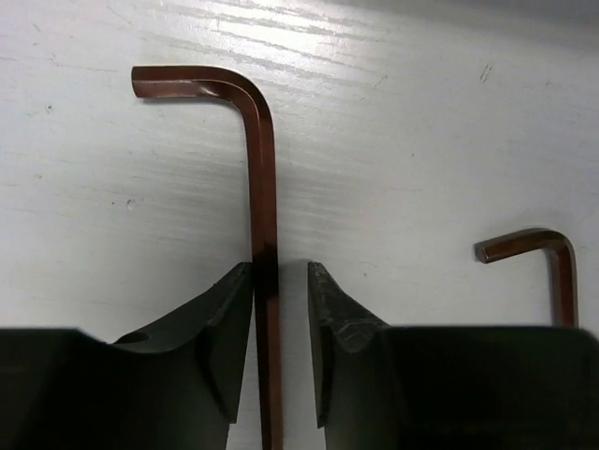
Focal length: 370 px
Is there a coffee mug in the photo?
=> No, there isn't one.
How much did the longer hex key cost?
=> The photo can't show what it cost.
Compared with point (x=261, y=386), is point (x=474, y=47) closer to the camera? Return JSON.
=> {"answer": true}
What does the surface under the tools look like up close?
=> It is pale with fine wood-grain-like lines and a few small marks and scratches.
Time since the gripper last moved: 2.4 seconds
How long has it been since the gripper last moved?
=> 2.4 seconds
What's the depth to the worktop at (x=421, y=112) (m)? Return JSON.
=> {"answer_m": 0.138}
